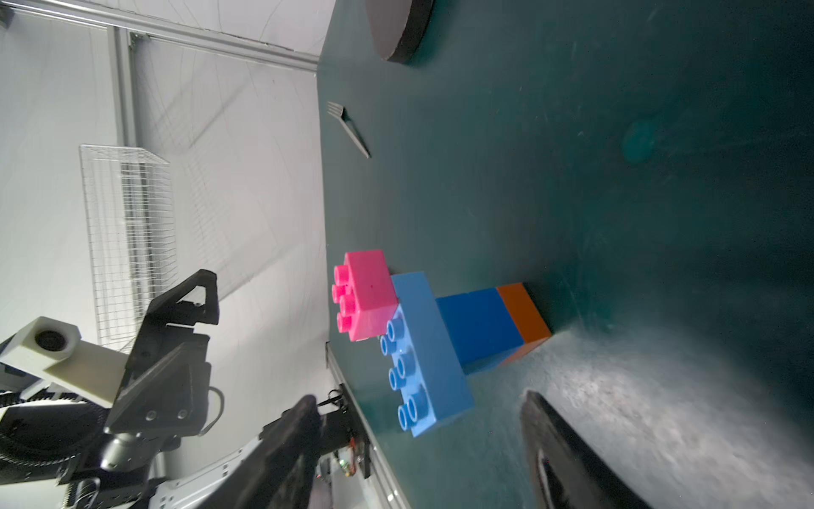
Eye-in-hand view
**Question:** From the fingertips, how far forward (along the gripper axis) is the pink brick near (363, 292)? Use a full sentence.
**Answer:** The pink brick near (363, 292) lies ahead of the gripper tips, along the gripper axis, by 1.8 inches.

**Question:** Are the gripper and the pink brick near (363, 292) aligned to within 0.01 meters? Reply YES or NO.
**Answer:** NO

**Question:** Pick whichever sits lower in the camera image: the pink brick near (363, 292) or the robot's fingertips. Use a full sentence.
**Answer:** The robot's fingertips are lower in the camera image.

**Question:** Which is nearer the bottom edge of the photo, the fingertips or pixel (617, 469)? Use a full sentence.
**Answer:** Pixel (617, 469) is closer to the bottom edge than the fingertips.

